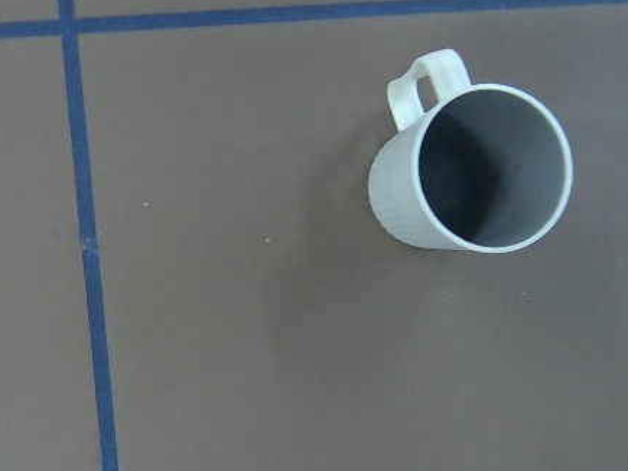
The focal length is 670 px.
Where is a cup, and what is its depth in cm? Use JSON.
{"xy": [474, 171], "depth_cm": 42.5}
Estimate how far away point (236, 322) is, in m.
0.419
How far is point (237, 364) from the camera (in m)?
0.419
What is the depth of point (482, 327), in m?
0.432
